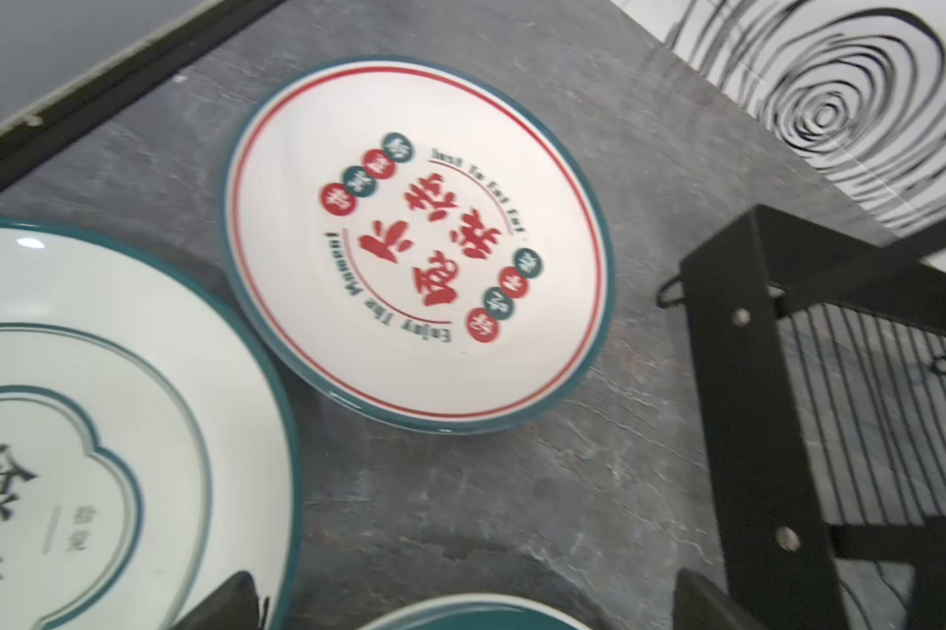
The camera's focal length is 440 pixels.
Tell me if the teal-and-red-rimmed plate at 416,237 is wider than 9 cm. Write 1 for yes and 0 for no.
1
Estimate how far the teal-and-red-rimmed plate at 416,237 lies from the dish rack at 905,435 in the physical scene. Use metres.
Just about 0.372 m.
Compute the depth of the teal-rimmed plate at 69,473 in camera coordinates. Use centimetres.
I'd estimate 15.6 cm.
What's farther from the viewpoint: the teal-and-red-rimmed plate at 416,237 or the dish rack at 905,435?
The dish rack is further away.
